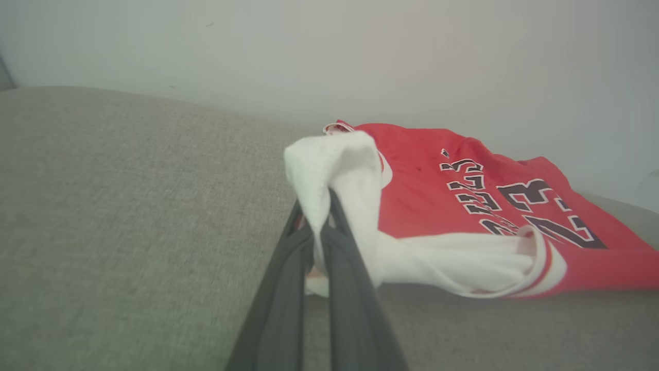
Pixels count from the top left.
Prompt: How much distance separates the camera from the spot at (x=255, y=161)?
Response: 0.235 m

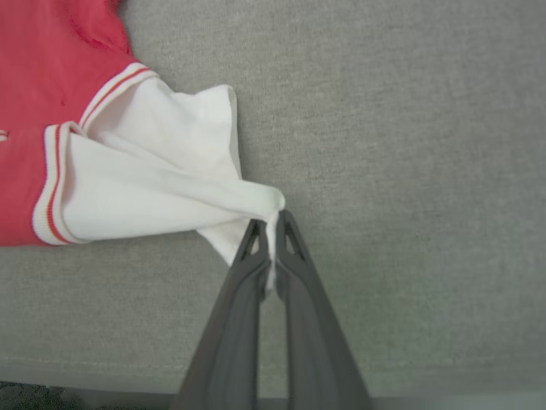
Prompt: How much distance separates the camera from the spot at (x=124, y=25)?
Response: 0.175 m

